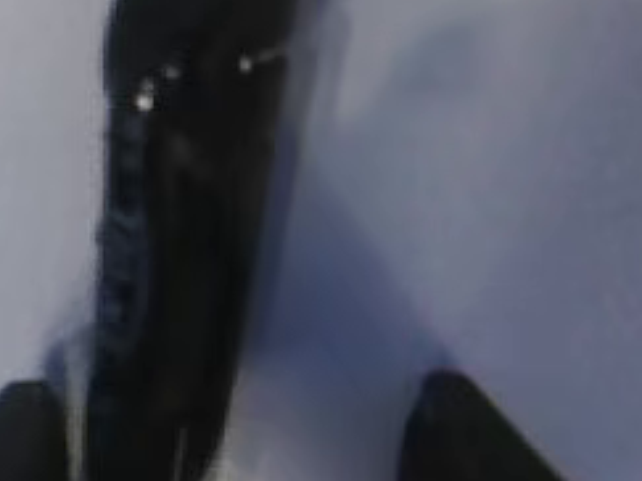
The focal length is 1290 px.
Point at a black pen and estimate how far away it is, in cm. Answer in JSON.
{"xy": [207, 3], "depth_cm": 9.9}
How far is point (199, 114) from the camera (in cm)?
10.2
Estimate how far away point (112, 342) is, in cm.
11.0
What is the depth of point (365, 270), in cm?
11.5
